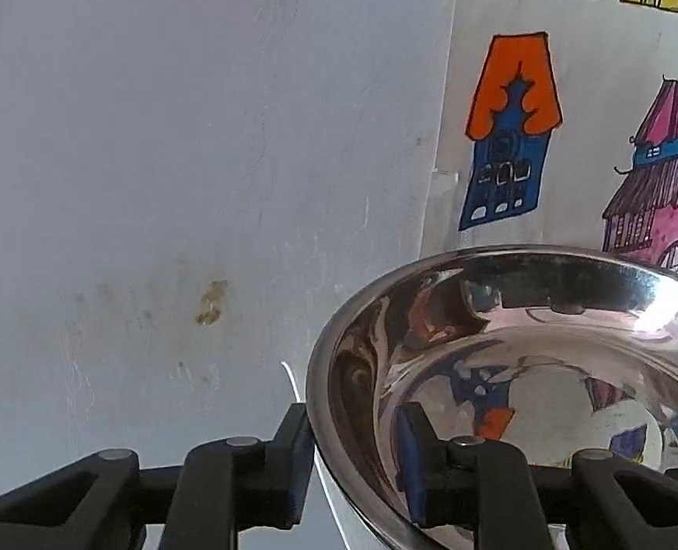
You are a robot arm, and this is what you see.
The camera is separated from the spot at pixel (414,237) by 23cm.
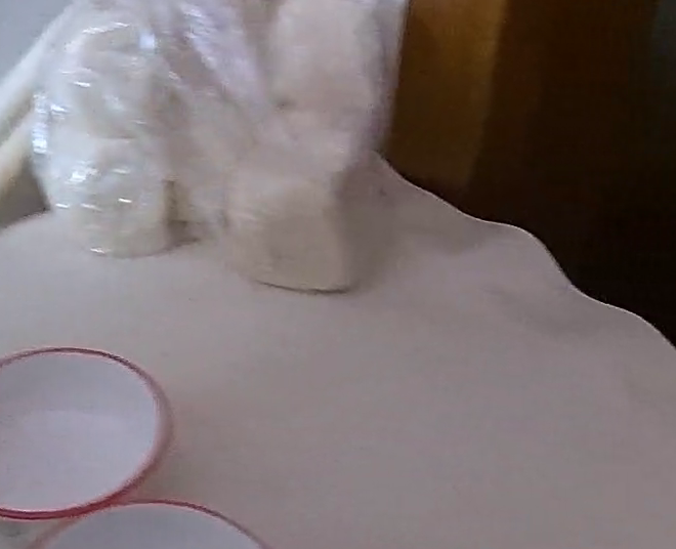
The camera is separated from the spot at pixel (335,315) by 39cm.
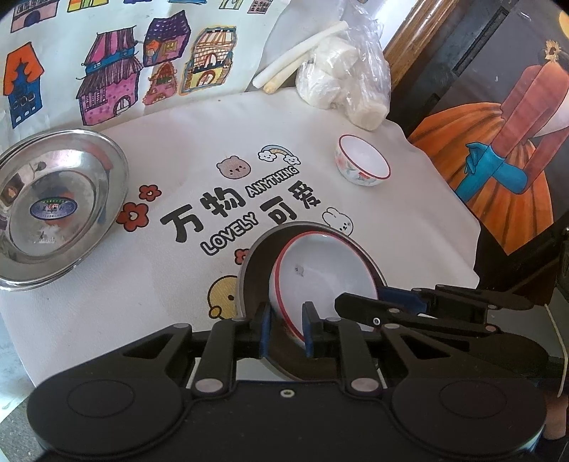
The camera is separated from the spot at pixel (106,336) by 15cm.
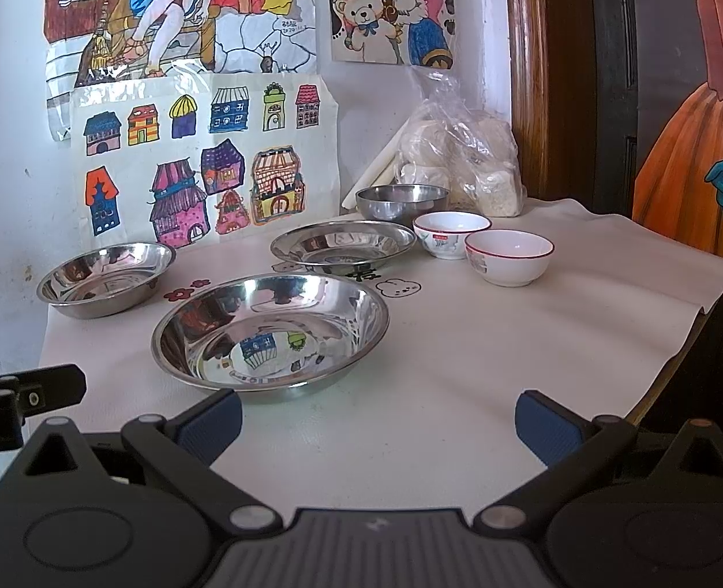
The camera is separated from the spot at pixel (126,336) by 33cm.
